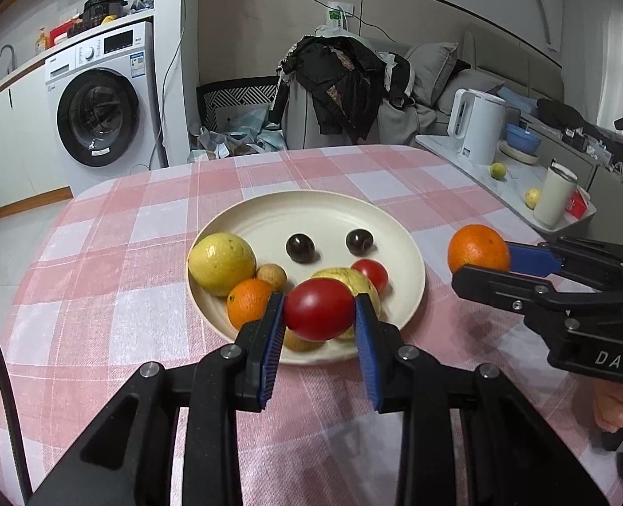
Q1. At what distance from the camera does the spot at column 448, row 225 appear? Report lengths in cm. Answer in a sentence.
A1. In camera coordinates, the spot at column 448, row 225 has a depth of 37.5 cm.

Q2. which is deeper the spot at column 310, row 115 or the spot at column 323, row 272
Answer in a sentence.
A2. Of the spot at column 310, row 115 and the spot at column 323, row 272, the more distant from the viewpoint is the spot at column 310, row 115.

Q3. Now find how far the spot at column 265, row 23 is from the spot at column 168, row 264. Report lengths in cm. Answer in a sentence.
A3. In the real scene, the spot at column 168, row 264 and the spot at column 265, row 23 are separated by 195.8 cm, point to point.

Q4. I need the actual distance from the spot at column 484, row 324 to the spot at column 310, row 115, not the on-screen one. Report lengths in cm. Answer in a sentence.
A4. The segment joining the spot at column 484, row 324 and the spot at column 310, row 115 has a length of 143.6 cm.

